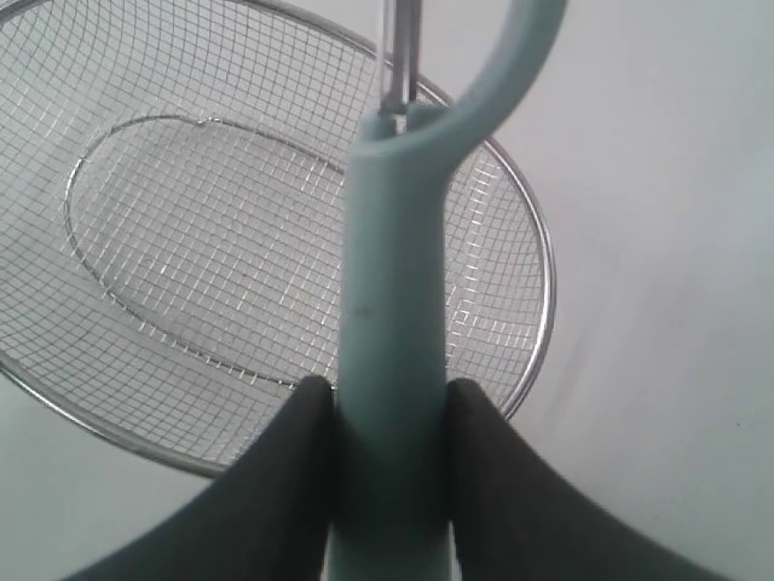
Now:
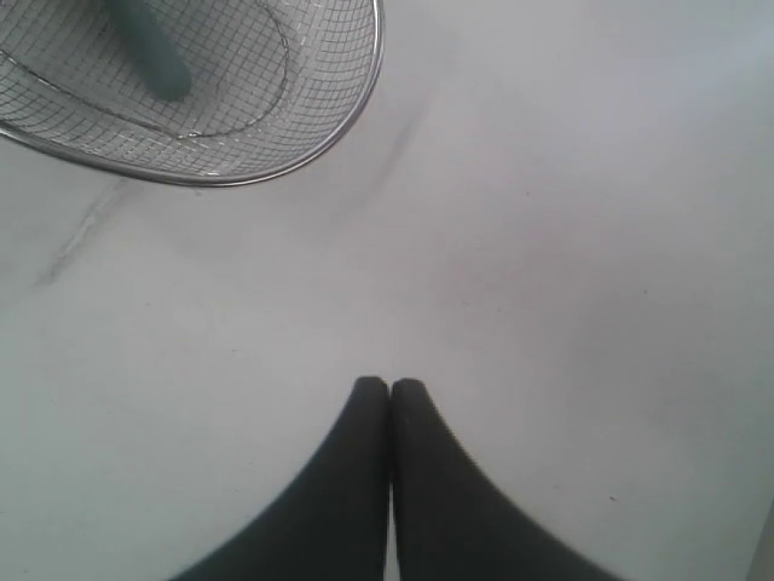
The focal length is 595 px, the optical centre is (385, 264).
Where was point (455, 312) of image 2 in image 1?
out of view
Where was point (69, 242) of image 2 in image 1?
hidden
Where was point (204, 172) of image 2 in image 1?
hidden
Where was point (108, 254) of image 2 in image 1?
hidden
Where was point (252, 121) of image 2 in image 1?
hidden
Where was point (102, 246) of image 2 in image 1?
hidden
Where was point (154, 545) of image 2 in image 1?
out of view
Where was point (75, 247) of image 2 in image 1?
hidden
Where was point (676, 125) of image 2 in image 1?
out of view
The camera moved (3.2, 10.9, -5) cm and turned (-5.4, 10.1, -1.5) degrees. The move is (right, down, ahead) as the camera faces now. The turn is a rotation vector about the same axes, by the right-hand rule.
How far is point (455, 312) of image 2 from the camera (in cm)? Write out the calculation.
In image 1: out of view, so can't triangulate
Depth ≈ 39.8 cm
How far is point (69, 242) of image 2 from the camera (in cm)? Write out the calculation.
In image 1: hidden, so can't triangulate
Depth ≈ 33.9 cm
